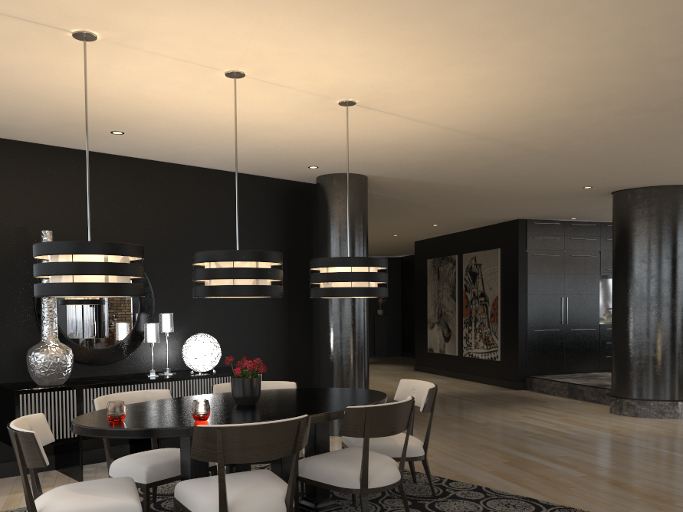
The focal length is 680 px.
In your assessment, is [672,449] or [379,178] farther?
[379,178]

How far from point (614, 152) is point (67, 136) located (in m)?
4.74

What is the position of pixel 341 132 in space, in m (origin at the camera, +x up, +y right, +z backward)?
(0.97, 0.00, -5.51)

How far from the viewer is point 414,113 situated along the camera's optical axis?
501 centimetres

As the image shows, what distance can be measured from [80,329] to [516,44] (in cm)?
413

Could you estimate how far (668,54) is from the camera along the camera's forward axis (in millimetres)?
3972

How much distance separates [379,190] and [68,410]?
4492 millimetres

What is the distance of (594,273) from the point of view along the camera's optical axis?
1137 cm

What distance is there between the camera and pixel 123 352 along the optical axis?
5981 mm

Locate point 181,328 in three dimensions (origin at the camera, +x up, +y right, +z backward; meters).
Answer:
(-0.69, -1.54, -6.42)

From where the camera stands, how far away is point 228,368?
6540 mm

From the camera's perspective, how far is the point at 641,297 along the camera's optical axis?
814 centimetres

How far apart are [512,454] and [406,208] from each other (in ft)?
14.7

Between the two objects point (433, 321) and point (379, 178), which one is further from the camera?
point (433, 321)

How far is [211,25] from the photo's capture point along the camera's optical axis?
345 centimetres

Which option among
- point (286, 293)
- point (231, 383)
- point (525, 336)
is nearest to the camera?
point (231, 383)

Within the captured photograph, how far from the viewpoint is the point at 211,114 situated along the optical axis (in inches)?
195

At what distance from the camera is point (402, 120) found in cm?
521

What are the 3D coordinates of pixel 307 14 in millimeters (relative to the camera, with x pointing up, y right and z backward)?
(1132, -165, -3349)

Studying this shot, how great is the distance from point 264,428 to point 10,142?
12.3 ft

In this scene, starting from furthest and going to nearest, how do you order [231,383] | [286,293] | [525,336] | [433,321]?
[433,321], [525,336], [286,293], [231,383]

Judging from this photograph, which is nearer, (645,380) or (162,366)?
(162,366)

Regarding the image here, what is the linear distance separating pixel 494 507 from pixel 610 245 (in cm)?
818
